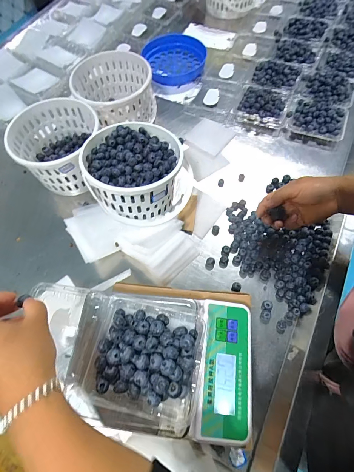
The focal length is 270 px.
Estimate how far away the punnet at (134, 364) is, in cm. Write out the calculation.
Opposite edges: (144, 295), (122, 430)
Physical size ≈ 15.8 cm
Size in pixels = sqrt((144 - 122)^2 + (430 - 295)^2) = 137 px
Depth = focal length * physical size / size in pixels = 270 * 15.8 / 137 = 31.1 cm
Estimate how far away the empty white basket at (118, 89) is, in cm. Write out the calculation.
Opposite edges: (69, 88), (152, 88)
Physical size ≈ 19.8 cm
Size in pixels = 152 - 69 = 83 px
Depth = focal length * physical size / size in pixels = 270 * 19.8 / 83 = 64.4 cm
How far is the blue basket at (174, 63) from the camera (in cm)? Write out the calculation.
Opposite edges: (141, 54), (206, 54)
Physical size ≈ 18.4 cm
Size in pixels = 206 - 141 = 65 px
Depth = focal length * physical size / size in pixels = 270 * 18.4 / 65 = 76.4 cm
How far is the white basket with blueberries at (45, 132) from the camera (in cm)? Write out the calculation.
Opposite edges: (59, 97), (59, 195)
Physical size ≈ 20.6 cm
Size in pixels = 195 - 97 = 98 px
Depth = focal length * physical size / size in pixels = 270 * 20.6 / 98 = 56.8 cm
